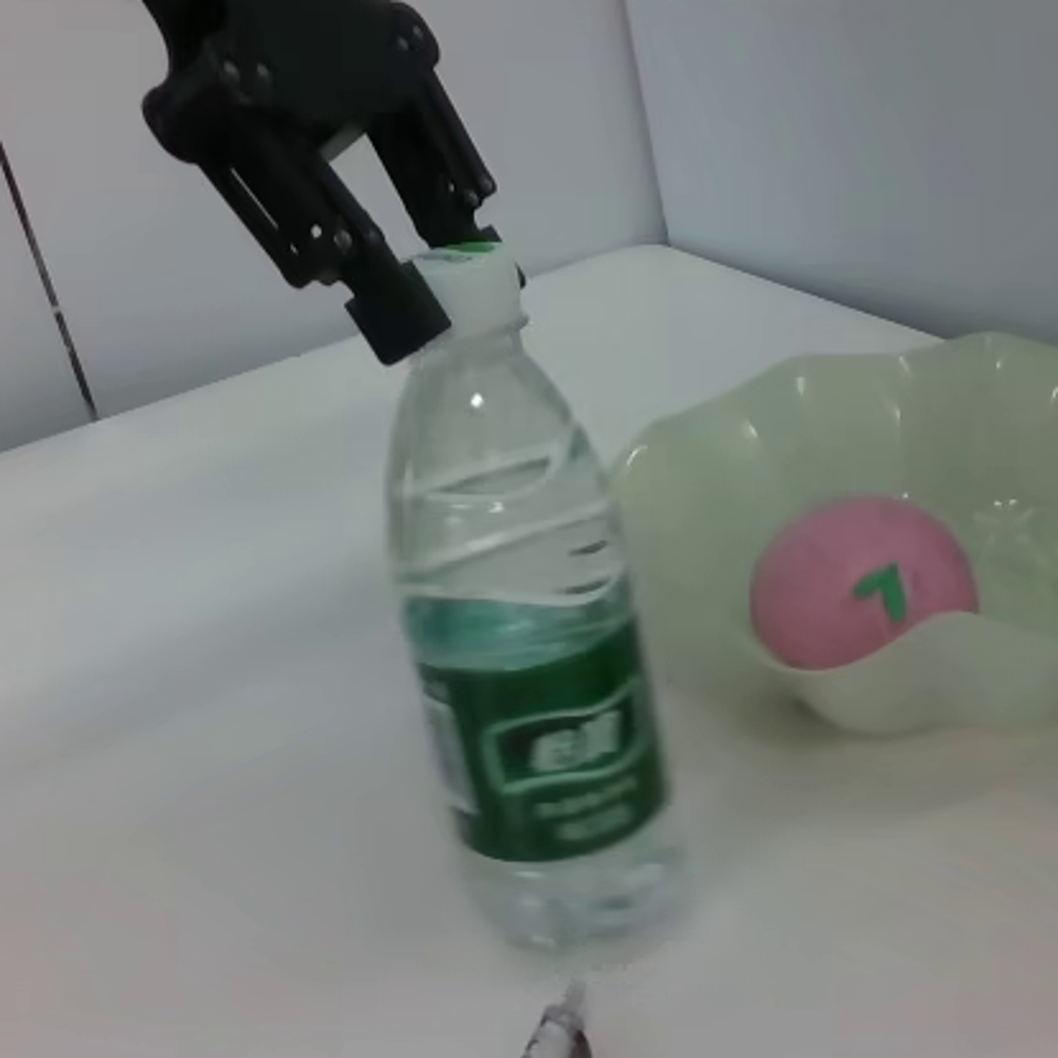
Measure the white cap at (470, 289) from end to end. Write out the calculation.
True size ≈ 2.0 cm
Opposite edges: (436, 296), (518, 280)
Apparent size = √((518 - 436)² + (296 - 280)²) = 84 px
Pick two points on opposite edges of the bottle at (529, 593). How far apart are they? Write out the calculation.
True size ≈ 5.4 cm
Opposite edges: (405, 618), (625, 574)
Apparent size = √((625 - 405)² + (618 - 574)²) = 224 px
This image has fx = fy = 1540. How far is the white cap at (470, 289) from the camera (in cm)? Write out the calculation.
Distance from the camera = focal length × true size / apparent size = 1540 × 2.0 / 84 = 36.7 cm
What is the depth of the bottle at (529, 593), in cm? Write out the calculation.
Distance from the camera = focal length × true size / apparent size = 1540 × 5.4 / 224 = 37.1 cm
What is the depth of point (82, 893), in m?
0.474
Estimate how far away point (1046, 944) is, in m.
0.378
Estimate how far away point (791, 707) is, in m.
0.487
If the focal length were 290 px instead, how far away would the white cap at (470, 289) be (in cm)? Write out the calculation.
Distance from the camera = focal length × true size / apparent size = 290 × 2.0 / 84 = 6.9 cm
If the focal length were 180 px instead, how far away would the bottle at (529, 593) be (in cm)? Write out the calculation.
Distance from the camera = focal length × true size / apparent size = 180 × 5.4 / 224 = 4.3 cm
